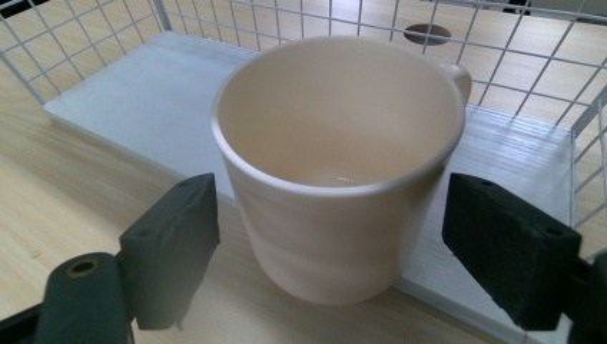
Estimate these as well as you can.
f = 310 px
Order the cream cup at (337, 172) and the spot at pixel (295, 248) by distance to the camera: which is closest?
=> spot at pixel (295, 248)
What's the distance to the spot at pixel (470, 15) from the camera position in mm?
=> 373
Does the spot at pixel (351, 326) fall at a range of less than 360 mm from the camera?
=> yes
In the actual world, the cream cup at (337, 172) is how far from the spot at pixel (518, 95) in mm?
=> 195
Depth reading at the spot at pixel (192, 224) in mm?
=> 79
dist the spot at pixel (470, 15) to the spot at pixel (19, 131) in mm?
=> 491
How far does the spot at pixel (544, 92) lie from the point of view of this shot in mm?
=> 264
